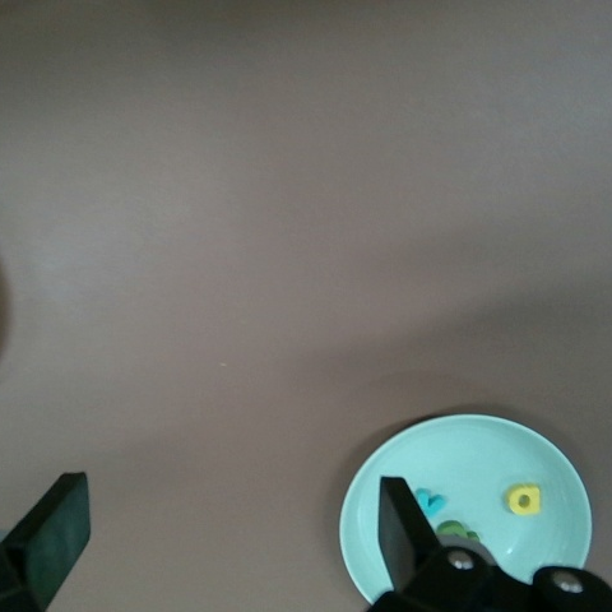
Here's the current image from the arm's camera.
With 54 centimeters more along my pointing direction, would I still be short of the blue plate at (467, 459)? no
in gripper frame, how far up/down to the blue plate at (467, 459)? down: 9.2 centimeters
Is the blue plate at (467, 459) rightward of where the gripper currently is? yes
